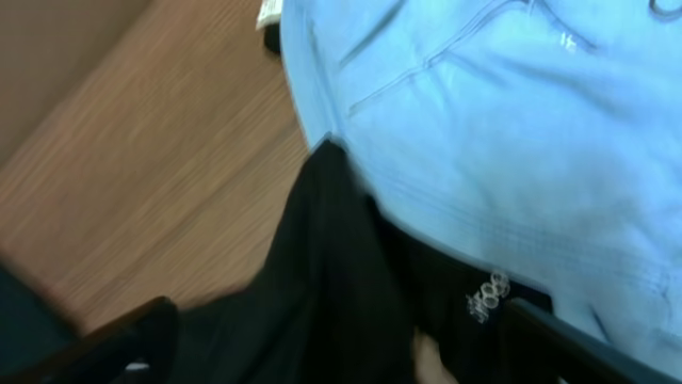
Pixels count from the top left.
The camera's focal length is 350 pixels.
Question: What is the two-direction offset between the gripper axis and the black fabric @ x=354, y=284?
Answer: right: 0.01 m, then down: 0.05 m

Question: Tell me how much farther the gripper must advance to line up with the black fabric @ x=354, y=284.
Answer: 0.07 m

